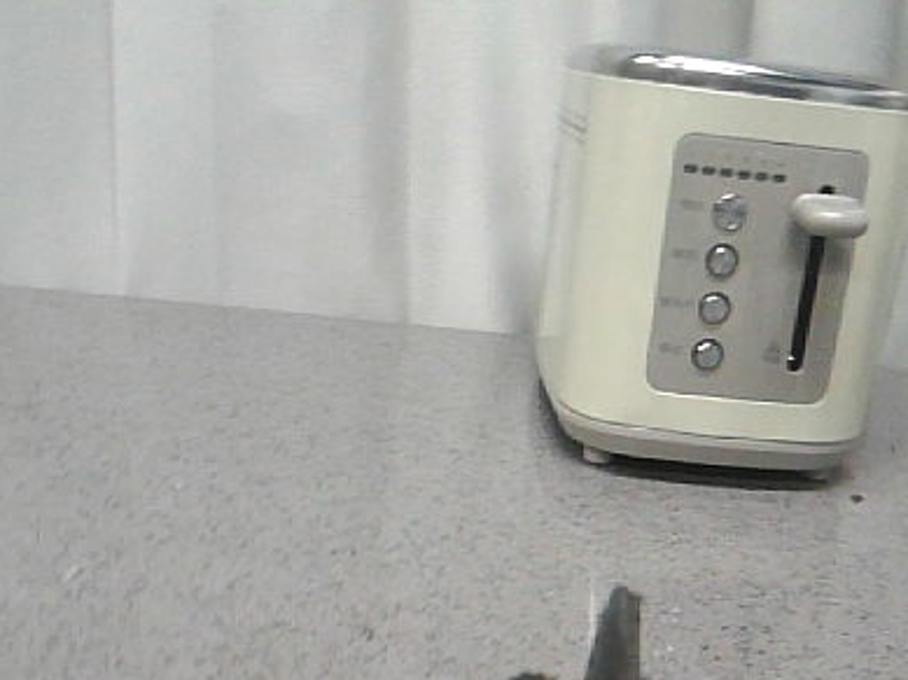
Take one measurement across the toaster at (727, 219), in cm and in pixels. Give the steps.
Physical span ~ 16.6 cm
Edge pixels: (697, 460), (748, 64)
Apparent span = sqrt((748 - 697)**2 + (460 - 64)**2) = 399 px
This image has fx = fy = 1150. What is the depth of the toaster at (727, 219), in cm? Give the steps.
Depth = focal length * physical span / apparent span = 1150 * 16.6 / 399 = 47.8 cm
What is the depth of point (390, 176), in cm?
71.7
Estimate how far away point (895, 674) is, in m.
0.378
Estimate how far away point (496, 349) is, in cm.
71.7
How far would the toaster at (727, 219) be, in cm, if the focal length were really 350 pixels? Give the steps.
Depth = focal length * physical span / apparent span = 350 * 16.6 / 399 = 14.6 cm
